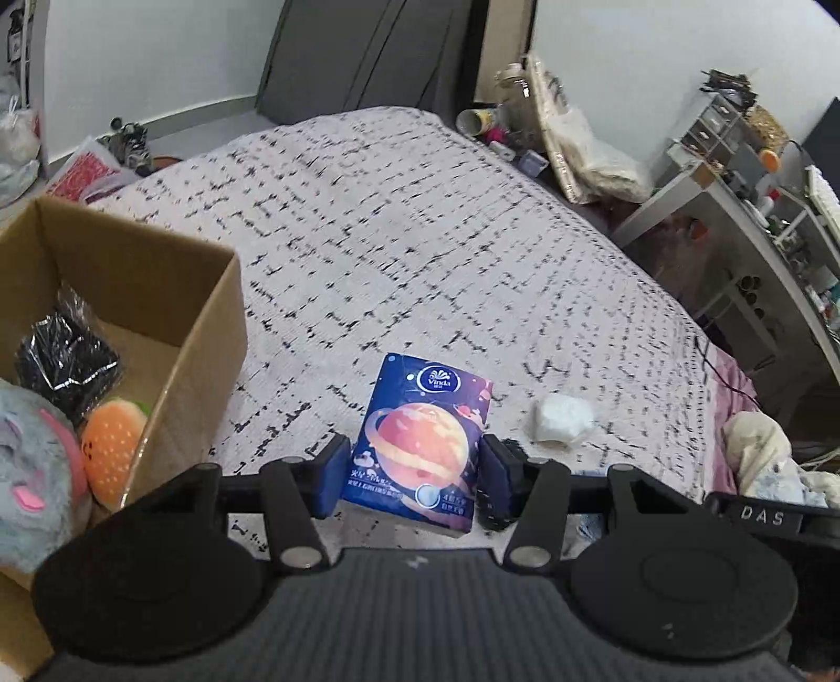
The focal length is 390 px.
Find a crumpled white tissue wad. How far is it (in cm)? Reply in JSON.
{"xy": [562, 423], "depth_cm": 26.8}
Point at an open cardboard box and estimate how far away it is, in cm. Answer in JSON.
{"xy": [210, 336], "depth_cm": 15.0}
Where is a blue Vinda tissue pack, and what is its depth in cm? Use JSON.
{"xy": [423, 446], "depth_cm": 13.9}
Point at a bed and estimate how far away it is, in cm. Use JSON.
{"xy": [420, 236], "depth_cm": 37.9}
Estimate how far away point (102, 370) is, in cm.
17.3
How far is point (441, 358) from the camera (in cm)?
29.7
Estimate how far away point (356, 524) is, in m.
0.21
